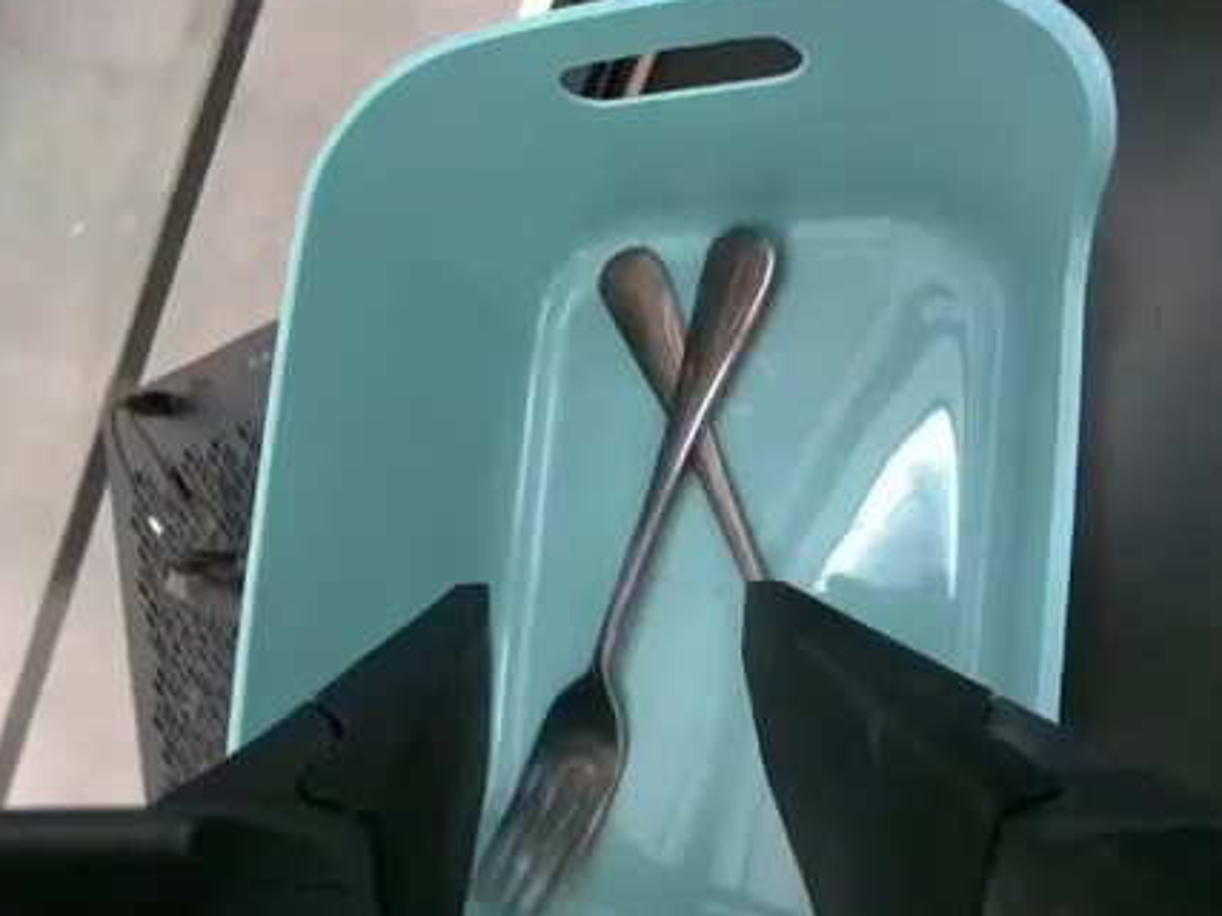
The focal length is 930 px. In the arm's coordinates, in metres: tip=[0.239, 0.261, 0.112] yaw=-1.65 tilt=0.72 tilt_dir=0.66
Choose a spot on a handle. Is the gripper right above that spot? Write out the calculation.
Handle: at (633, 281)
Going straight down, the gripper lands at: (837, 619)
Offset right in the picture: about -0.043 m
Offset up in the picture: about 0.082 m
Picture right, in the arm's axes = (cos(yaw), sin(yaw)) = (cos(-1.65), sin(-1.65)) = (-0.079, -0.997)
Picture up, in the arm's axes = (-sin(yaw), cos(yaw)) = (0.997, -0.079)
Move = offset right * picture right + offset up * picture up = -0.043 * (-0.079, -0.997) + 0.082 * (0.997, -0.079) = (0.085, 0.036) m
Target = tip + move = (0.239, 0.261) + (0.085, 0.036) = (0.324, 0.297) m
Distance to move = sqrt(0.085^2 + 0.036^2) = 0.092 m
Lined up (within 0.02 m)? 0.092 >= 0.02, so no
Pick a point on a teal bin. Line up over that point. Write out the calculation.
Teal bin: at (908, 156)
Going straight down, the gripper lands at: (837, 619)
Offset right in the picture: about 0.026 m
Offset up in the picture: about 0.086 m
Picture right, in the arm's axes = (cos(yaw), sin(yaw)) = (cos(-1.65), sin(-1.65)) = (-0.079, -0.997)
Picture up, in the arm's axes = (-sin(yaw), cos(yaw)) = (0.997, -0.079)
Move = offset right * picture right + offset up * picture up = 0.026 * (-0.079, -0.997) + 0.086 * (0.997, -0.079) = (0.084, -0.033) m
Target = tip + move = (0.239, 0.261) + (0.084, -0.033) = (0.323, 0.228) m
Distance to move = sqrt(0.084^2 + (-0.033)^2) = 0.090 m
Lined up before the move (within 0.02 m)? 0.090 >= 0.02, so no
